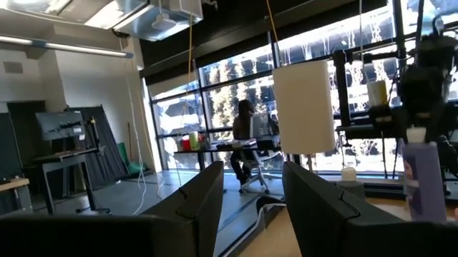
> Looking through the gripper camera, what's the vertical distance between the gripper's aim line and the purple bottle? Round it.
Down 0.17 m
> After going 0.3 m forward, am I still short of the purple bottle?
No
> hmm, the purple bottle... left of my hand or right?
Right
